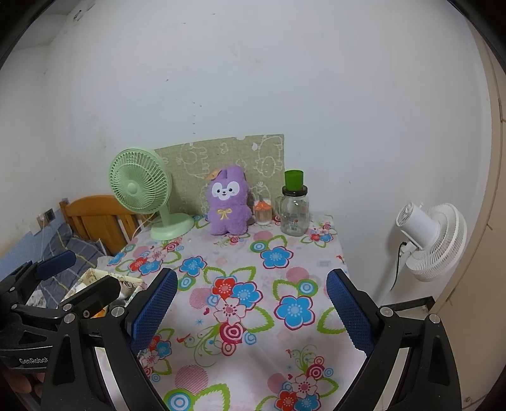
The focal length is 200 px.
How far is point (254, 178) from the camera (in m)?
0.662
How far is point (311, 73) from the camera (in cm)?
45.8
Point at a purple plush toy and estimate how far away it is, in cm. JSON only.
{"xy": [229, 214], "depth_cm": 58.7}
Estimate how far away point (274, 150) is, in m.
0.605
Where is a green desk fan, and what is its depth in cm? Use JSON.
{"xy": [139, 179], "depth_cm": 47.4}
